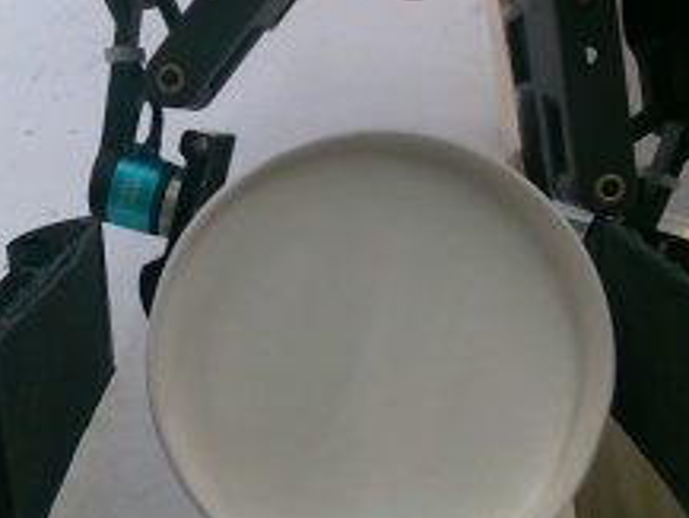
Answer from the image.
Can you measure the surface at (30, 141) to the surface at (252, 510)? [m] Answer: approx. 0.267 meters
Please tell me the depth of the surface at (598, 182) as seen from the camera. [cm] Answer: approx. 13.3 centimeters
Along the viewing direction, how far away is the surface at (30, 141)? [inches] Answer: approx. 11.8 inches
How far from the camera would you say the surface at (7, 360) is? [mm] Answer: approx. 68 millimeters
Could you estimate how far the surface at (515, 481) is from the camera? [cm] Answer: approx. 8.6 centimeters
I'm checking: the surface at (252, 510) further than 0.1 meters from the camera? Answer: no
